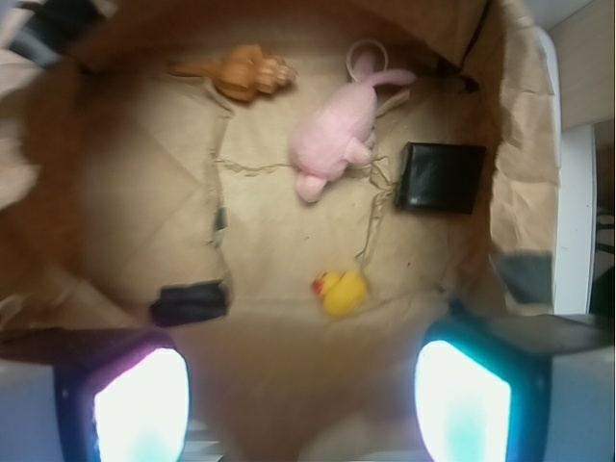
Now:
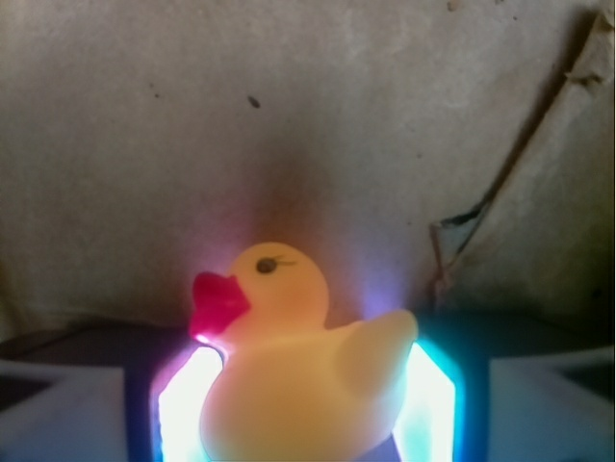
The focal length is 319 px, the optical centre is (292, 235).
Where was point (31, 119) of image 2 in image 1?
[259, 250]
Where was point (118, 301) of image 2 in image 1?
[280, 293]
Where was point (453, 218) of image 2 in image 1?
[359, 253]
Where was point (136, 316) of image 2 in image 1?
[285, 297]
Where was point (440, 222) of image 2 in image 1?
[356, 255]
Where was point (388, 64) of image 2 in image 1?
[333, 224]
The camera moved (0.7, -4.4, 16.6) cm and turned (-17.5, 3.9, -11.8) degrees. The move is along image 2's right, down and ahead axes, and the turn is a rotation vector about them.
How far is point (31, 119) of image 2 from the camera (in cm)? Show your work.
In image 1: (259, 250)
Lens distortion: too large to triangulate
Depth by eye ~ 4.5 cm
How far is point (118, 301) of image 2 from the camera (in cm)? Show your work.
In image 1: (280, 293)
Lens distortion: small
With the camera's turn undone = (280, 293) rotated by (17.5, -3.9, 11.8) degrees = (257, 189)
Disparity in x = 257 - 118 = 139 px
Pixels from centre = 257 - 292 = -35 px
Depth = (focal length * move right - pixels from centre * move ahead) / disparity = (319 * 0.7 - (-35) * 16.6) / 139 = (223.3 - (-581)) / 139 = 804.3 / 139 = 5.8 cm
